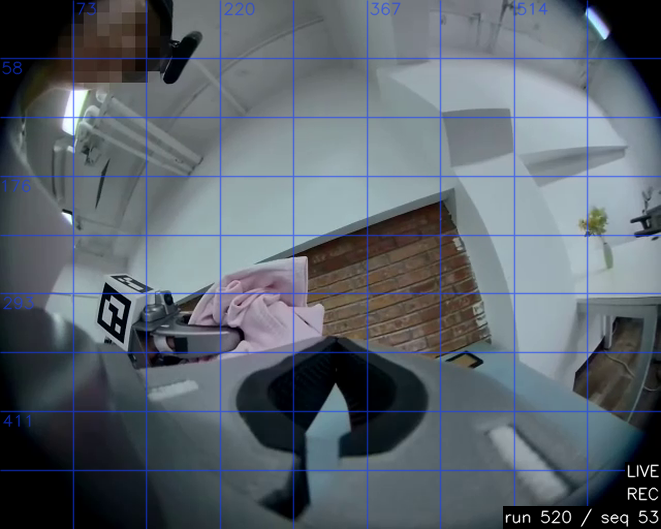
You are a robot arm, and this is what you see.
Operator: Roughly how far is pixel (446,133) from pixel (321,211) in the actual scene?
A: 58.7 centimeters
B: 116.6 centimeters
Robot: A
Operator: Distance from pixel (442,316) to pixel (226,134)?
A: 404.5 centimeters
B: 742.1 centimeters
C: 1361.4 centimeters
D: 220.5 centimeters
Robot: D
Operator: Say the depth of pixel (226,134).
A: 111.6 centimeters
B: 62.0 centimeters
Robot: A
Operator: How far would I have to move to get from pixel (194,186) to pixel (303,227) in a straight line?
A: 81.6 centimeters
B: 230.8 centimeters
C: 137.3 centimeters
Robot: C
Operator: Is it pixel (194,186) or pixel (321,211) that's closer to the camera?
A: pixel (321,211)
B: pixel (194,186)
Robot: A
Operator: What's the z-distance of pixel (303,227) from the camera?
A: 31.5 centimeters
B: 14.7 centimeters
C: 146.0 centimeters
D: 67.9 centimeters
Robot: D
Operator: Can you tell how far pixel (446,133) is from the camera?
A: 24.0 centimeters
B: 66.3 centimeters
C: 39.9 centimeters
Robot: C
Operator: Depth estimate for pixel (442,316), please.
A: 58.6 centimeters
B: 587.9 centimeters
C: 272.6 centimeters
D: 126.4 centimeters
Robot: A
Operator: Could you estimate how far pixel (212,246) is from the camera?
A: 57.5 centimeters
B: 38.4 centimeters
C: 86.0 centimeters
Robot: C
